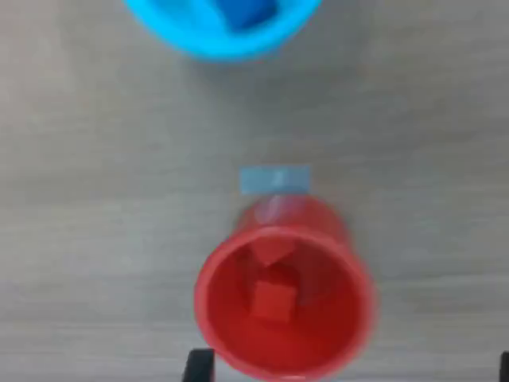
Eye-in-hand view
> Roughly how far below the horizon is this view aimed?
68 degrees
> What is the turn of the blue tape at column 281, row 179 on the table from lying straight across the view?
2 degrees
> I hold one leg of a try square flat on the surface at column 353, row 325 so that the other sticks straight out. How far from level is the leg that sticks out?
9 degrees
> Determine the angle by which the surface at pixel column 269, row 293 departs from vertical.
74 degrees
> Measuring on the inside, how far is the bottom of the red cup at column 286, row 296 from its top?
7.3 centimeters
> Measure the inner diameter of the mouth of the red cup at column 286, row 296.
8.4 centimeters
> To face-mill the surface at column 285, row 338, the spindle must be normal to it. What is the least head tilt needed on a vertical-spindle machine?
83 degrees
